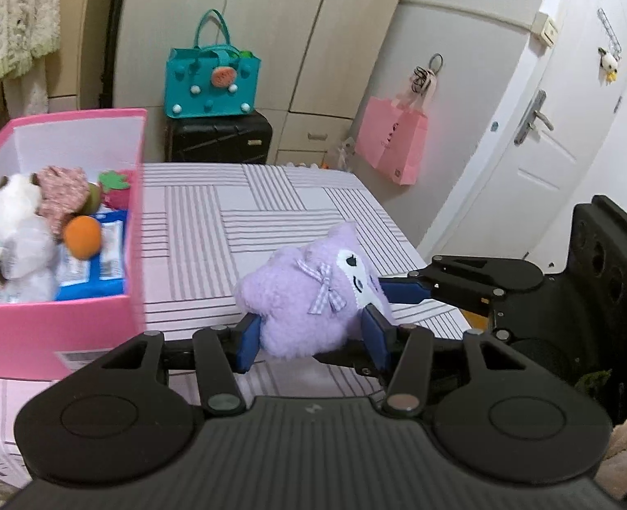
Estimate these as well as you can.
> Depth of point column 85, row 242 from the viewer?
22.8 centimeters
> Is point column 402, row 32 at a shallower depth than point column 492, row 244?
Yes
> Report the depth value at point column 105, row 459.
3.5 centimeters
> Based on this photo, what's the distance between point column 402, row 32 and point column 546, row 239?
135.3 centimeters
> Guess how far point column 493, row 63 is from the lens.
69.0 centimeters
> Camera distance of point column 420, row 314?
36.4 centimeters
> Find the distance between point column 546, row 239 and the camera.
138.7 centimeters
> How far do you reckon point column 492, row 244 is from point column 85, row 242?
147.9 centimeters
